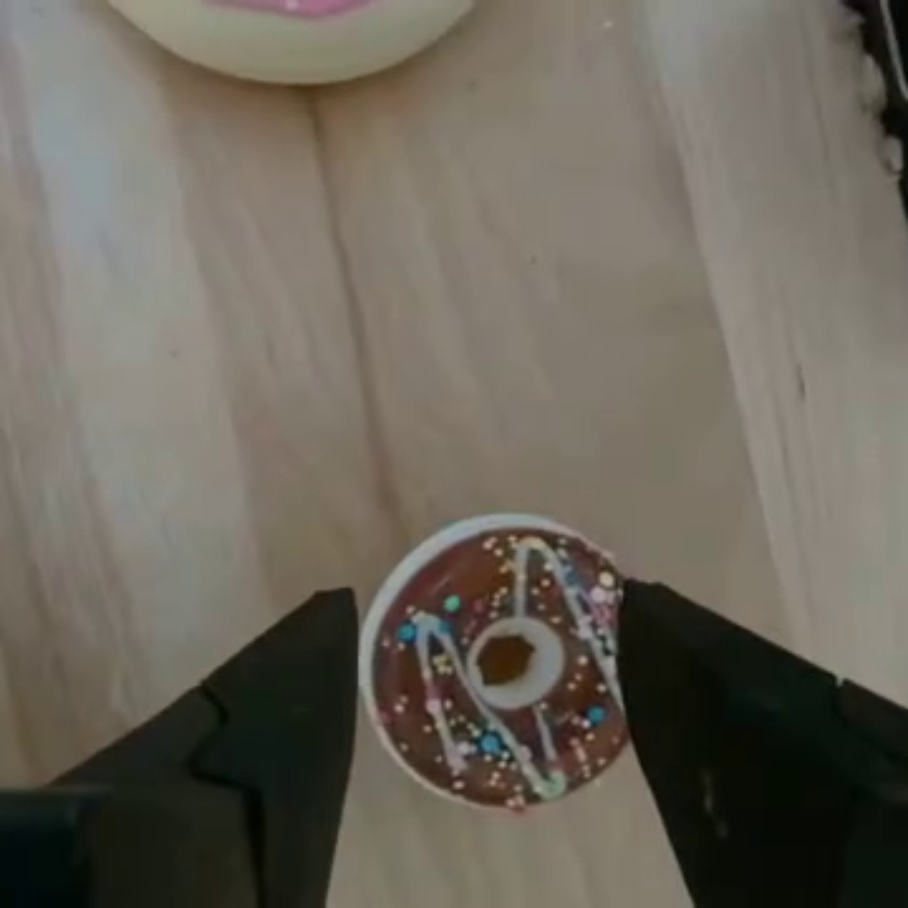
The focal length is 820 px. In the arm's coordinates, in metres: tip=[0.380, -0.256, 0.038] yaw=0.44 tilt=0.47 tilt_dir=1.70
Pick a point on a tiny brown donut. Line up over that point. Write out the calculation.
Tiny brown donut: at (503, 662)
Spot straight below the gripper: (443, 593)
Error right in the picture ≈ 0.010 m
Error up in the picture ≈ -0.011 m
Picture right, in the arm's axes = (cos(yaw), sin(yaw)) = (cos(0.44), sin(0.44)) = (0.905, 0.426)
Picture up, in the arm's axes = (-sin(yaw), cos(yaw)) = (-0.426, 0.905)
Move = error right * picture right + error up * picture up = 0.010 * (0.905, 0.426) + (-0.011) * (-0.426, 0.905) = (0.014, -0.006) m
New position = tip + move = (0.380, -0.256) + (0.014, -0.006) = (0.394, -0.262) m
Length of the move = sqrt(0.014^2 + (-0.006)^2) = 0.015 m
Lined up before moving (within 0.02 m)? 0.015 < 0.02, so yes
